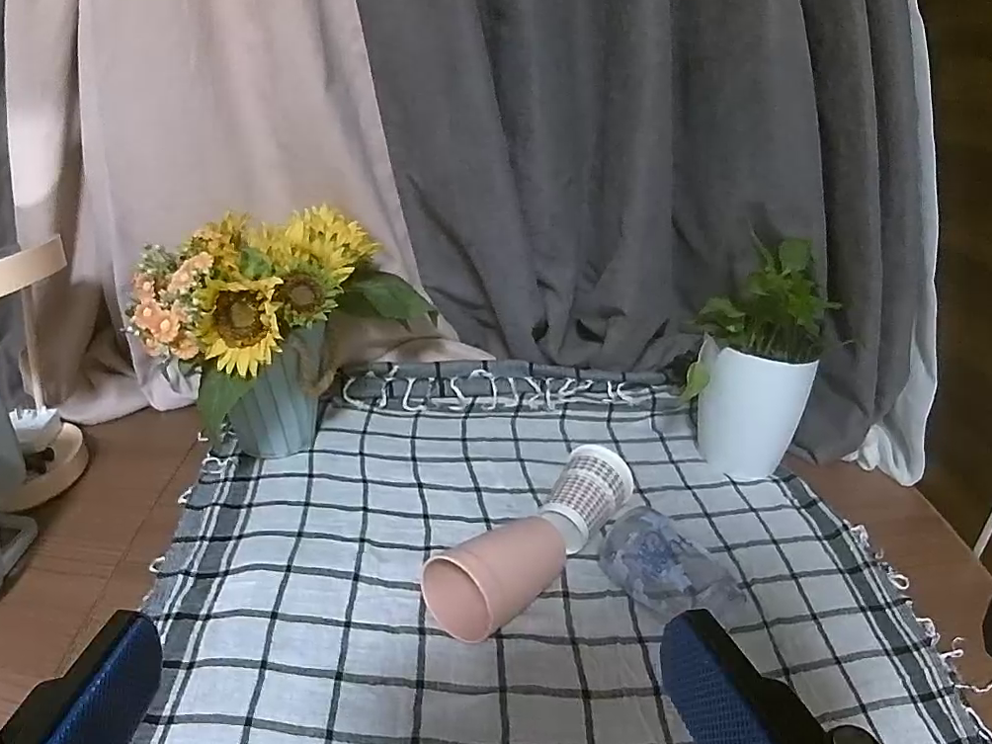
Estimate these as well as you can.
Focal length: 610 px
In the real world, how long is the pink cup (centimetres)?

Around 12.1 centimetres

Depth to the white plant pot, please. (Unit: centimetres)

Around 58.3 centimetres

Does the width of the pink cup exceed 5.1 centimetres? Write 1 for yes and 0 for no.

1

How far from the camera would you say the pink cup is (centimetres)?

Around 42.3 centimetres

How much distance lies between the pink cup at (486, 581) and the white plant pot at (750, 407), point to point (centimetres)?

Around 37.8 centimetres

